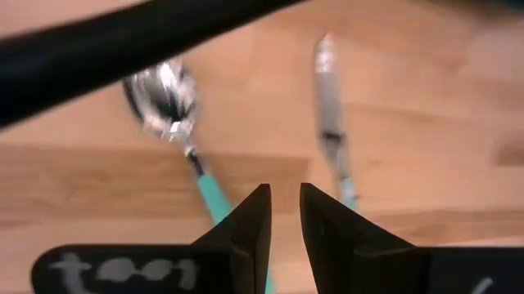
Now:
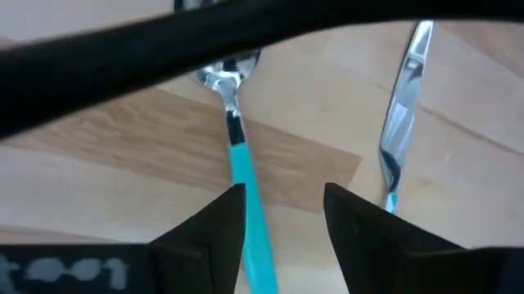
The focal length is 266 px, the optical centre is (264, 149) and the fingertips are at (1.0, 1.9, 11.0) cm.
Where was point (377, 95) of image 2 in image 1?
[302, 108]
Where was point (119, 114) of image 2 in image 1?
[104, 177]
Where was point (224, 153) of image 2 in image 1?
[193, 185]
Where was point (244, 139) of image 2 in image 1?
[205, 170]
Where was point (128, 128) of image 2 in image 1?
[114, 186]
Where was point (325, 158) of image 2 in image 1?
[277, 167]
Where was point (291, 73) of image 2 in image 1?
[228, 109]
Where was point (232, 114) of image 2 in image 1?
[193, 153]
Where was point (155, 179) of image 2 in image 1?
[145, 219]
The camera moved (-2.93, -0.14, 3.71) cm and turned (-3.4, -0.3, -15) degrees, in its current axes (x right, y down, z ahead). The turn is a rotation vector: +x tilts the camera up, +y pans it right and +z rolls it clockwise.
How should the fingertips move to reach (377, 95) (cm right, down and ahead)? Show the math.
In image 1: (302, 108)
Lens distortion: small
Without the rotation = (302, 108) rotated by (3.4, 0.3, 15) degrees = (315, 103)
Shift in x = 315 - 377 = -62 px
Pixels from centre = 315 - 264 = 51 px
Depth = (focal length * move right - pixels from centre * move ahead) / shift = (266 * (-2.93) - 51 * 3.71) / (-62) = (-779.38 - 189.21) / (-62) = -968.59 / (-62) = 15.6 cm
Right of the camera = (x - centre x) * depth / focal length = (377 - 264) * 15.6 / 266 = 6.6 cm
Down from the camera = (y - centre y) * depth / focal length = (95 - 149) * 15.6 / 266 = -3.2 cm
From the fingertips = (right, down, depth) - fingertips = (6.6, -3.2, 15.6) - (1.0, 1.9, 11.0) = (5.6, -5.1, 4.6) cm
Is that point where the fingertips would close? no
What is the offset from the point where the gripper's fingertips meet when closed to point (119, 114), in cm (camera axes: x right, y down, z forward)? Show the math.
In image 1: (104, 177)
Lens distortion: small, but the point shifts too little to triangulate reliably
Depth ~ 13.5 cm
Right of the camera = (x - centre x) * depth / focal length = (119 - 264) * 13.5 / 266 = -7.4 cm
Down from the camera = (y - centre y) * depth / focal length = (114 - 149) * 13.5 / 266 = -1.8 cm
From the fingertips = (right, down, depth) - fingertips = (-7.4, -1.8, 13.5) - (1.0, 1.9, 11.0) = (-8.4, -3.7, 2.5) cm
Is that point where the fingertips would close? no
